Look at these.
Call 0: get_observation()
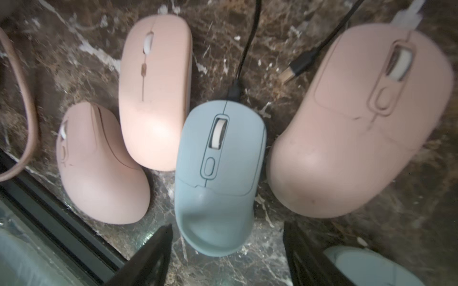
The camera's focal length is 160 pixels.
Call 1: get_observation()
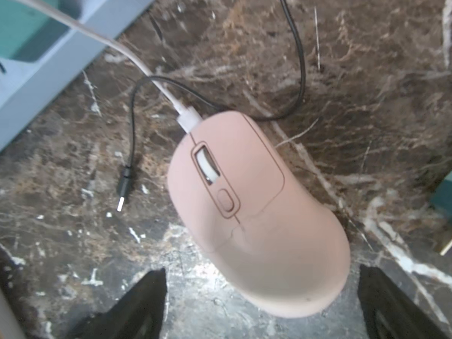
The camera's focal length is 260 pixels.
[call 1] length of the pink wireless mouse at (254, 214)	0.101 m
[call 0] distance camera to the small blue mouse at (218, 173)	0.094 m
